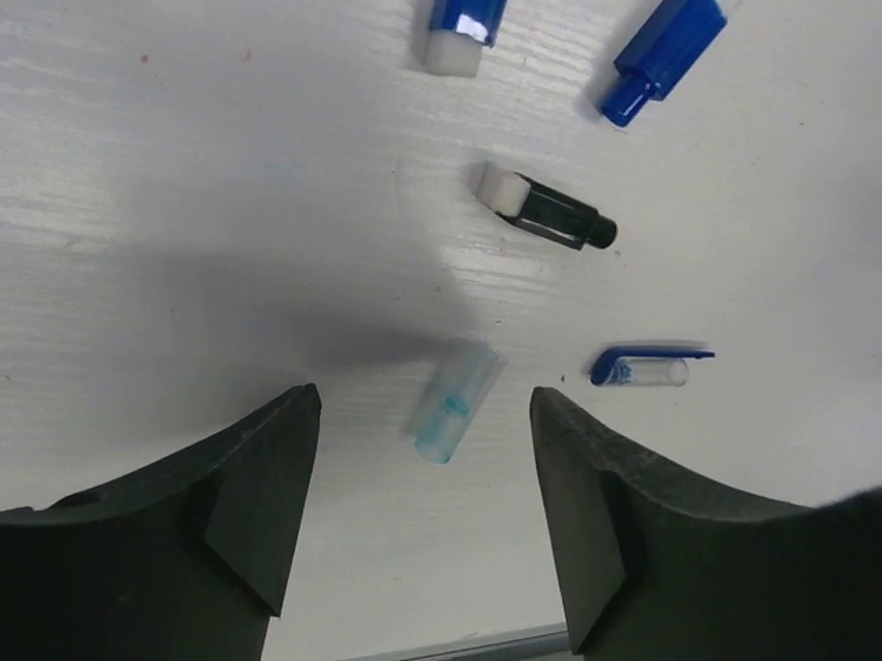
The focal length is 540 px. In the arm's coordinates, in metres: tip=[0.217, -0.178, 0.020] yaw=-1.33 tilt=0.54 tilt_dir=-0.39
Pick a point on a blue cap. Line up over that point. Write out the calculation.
Blue cap: at (669, 44)
Spot straight below the gripper: (412, 377)
Offset right in the picture: about 0.062 m
Offset up in the picture: about 0.087 m
Picture right, in the arm's axes = (cos(yaw), sin(yaw)) = (cos(-1.33), sin(-1.33)) = (0.238, -0.971)
Picture up, in the arm's axes = (-sin(yaw), cos(yaw)) = (0.971, 0.238)
Move = offset right * picture right + offset up * picture up = 0.062 * (0.238, -0.971) + 0.087 * (0.971, 0.238) = (0.099, -0.039) m
Goal = tip + move = (0.217, -0.178) + (0.099, -0.039) = (0.316, -0.217) m
Length of the move = sqrt(0.099^2 + (-0.039)^2) = 0.106 m
Already lined up (within 0.02 m)? 0.106 >= 0.02, so no
